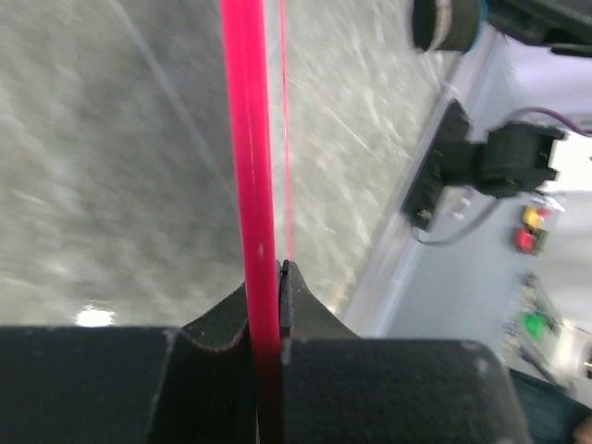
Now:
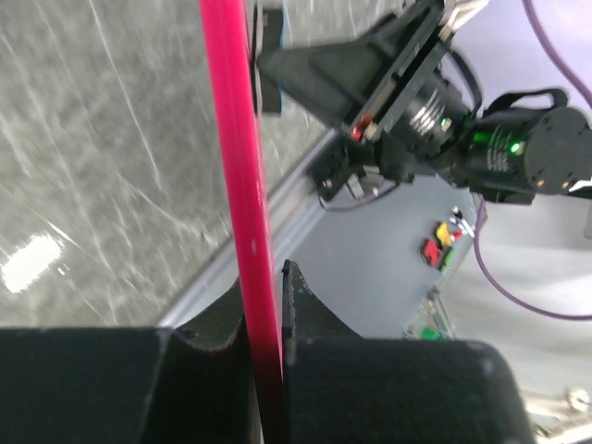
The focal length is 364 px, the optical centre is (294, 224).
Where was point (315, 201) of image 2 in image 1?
[414, 233]
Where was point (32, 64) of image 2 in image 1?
[155, 209]
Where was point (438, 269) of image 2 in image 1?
[533, 255]
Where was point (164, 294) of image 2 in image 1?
hidden
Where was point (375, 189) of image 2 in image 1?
[465, 200]
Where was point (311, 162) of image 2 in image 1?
[406, 198]
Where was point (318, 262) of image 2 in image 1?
[425, 290]
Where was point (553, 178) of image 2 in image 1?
out of view
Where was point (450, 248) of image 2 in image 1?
[542, 231]
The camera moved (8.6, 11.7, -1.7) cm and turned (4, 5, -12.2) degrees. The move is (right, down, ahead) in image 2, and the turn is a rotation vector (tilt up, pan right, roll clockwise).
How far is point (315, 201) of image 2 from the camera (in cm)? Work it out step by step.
Same point in image 1: (414, 233)
Lens distortion: small
Without the rotation = (414, 233) rotated by (-4, -5, 12.2) degrees = (373, 279)
Parallax in y = 279 - 201 = 78 px
Pixels from centre = 279 - 224 = 55 px
Depth = (focal length * move down - pixels from centre * move ahead) / parallax = (364 * 11.7 - 55 * (-1.7)) / 78 = (4258.8 - (-93.5)) / 78 = 4352.3 / 78 = 55.8 cm
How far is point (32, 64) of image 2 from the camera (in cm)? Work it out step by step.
Same point in image 1: (155, 209)
Lens distortion: small
Without the rotation = (155, 209) rotated by (-4, -5, 12.2) degrees = (122, 201)
Parallax in y = 201 - 64 = 137 px
Pixels from centre = 201 - 224 = -23 px
Depth = (focal length * move down - pixels from centre * move ahead) / parallax = (364 * 11.7 - (-23) * (-1.7)) / 137 = (4258.8 - 39.1) / 137 = 4219.7 / 137 = 30.8 cm
